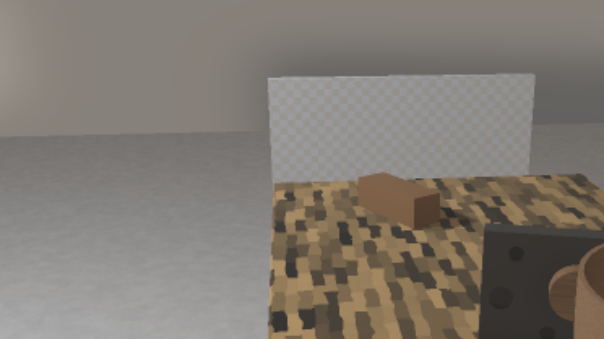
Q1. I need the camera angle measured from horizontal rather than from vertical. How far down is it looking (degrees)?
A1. 16

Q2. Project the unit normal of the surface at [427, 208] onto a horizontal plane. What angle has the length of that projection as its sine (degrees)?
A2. 90

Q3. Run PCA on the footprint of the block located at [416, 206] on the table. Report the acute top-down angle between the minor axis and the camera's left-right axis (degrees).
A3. 32

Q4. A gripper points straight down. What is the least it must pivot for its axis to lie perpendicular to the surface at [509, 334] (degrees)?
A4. 90

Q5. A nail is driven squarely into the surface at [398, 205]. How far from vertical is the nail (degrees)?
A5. 90

